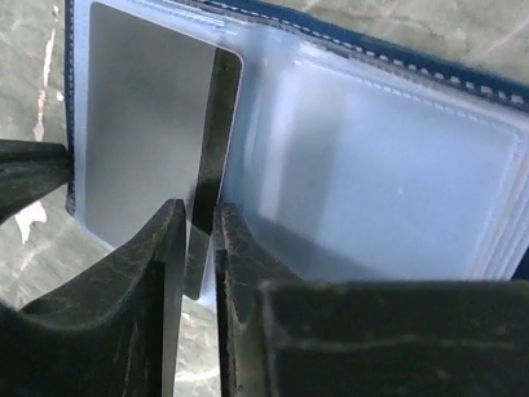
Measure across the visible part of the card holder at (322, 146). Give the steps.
True span ~ 6.0 cm
Endpoints: (288, 256), (359, 34)
Apparent span = sqrt((359 - 288)**2 + (256 - 34)**2) = 233 px
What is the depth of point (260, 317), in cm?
3.6
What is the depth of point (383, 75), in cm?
10.6
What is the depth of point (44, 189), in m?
0.188
